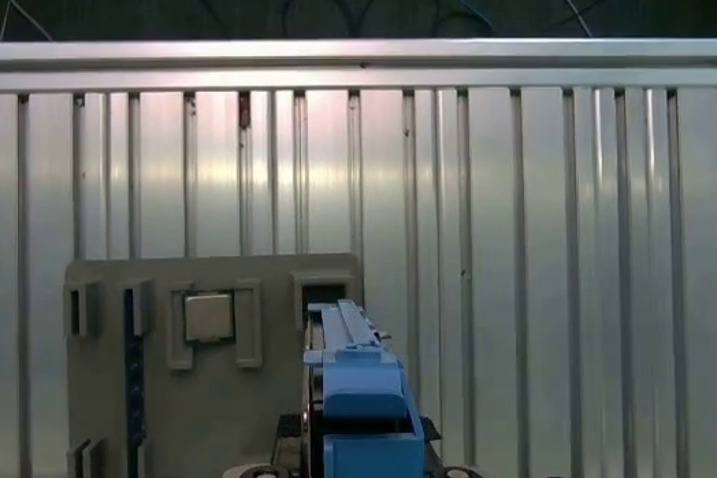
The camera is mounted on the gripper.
Can you estimate how wide the chip at [207, 318] actually is?
a. 3 centimetres b. 6 centimetres
a
At what distance from the camera does the chip at [207, 318] appear?
a. 37 centimetres b. 10 centimetres c. 19 centimetres
a
What is the depth value of the grey holder at [211, 444]?
a. 82 centimetres b. 38 centimetres c. 178 centimetres d. 385 centimetres
b
